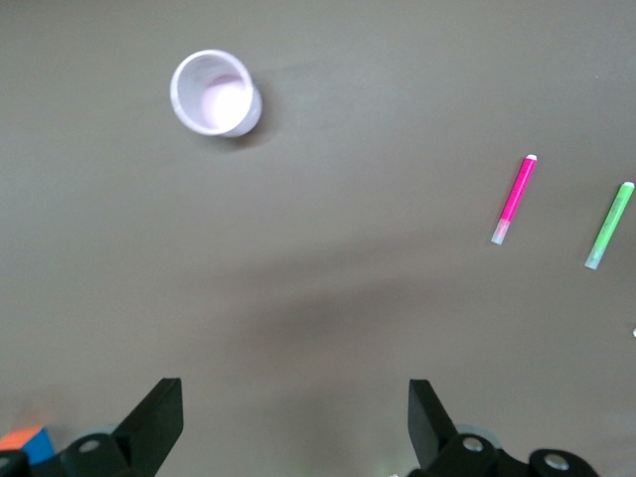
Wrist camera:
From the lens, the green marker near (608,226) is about 21.5 inches away.
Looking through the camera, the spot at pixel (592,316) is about 22.9 inches away.
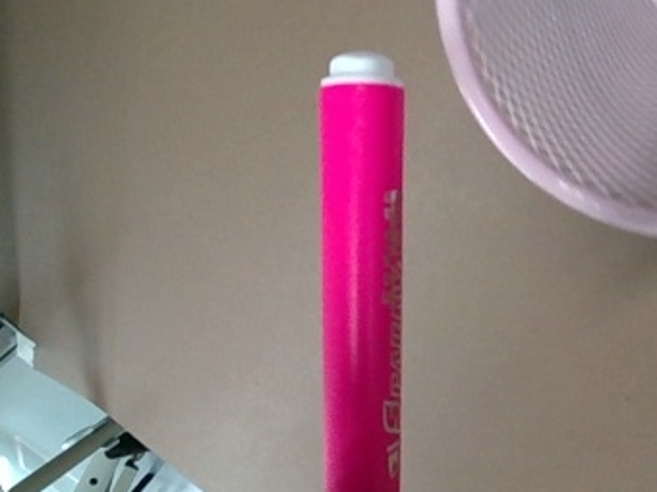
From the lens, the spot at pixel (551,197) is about 10.6 inches away.
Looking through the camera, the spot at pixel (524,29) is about 6.2 inches away.
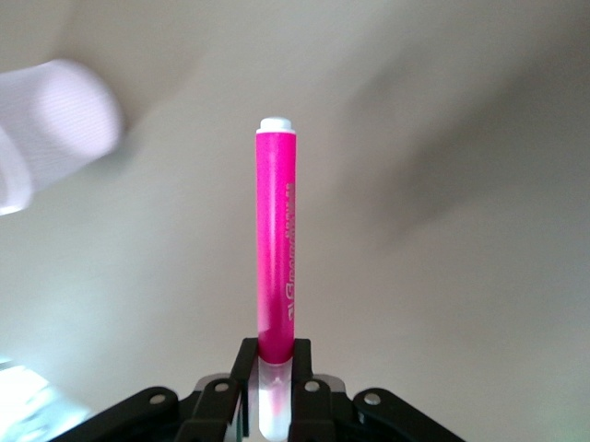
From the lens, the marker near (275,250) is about 5.3 inches away.
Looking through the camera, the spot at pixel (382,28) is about 7.8 inches away.
